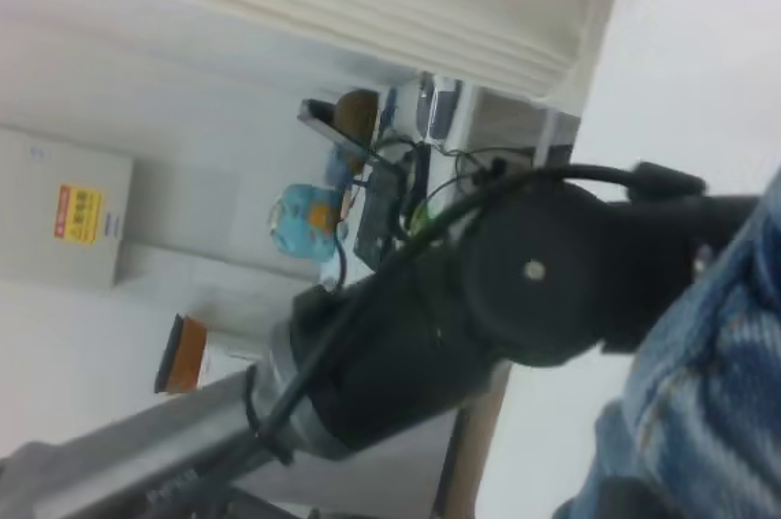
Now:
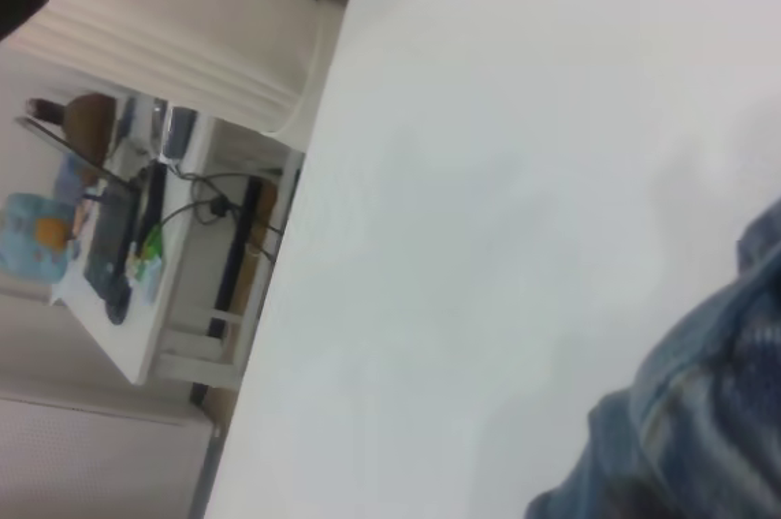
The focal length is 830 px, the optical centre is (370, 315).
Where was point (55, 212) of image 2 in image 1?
[326, 198]
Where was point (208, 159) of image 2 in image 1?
[470, 135]
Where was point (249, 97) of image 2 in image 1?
[526, 65]
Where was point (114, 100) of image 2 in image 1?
[376, 94]
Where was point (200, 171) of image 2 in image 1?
[463, 147]
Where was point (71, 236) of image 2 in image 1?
[340, 219]
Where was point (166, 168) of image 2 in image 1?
[430, 148]
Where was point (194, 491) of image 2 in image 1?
[448, 457]
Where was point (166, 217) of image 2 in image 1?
[431, 193]
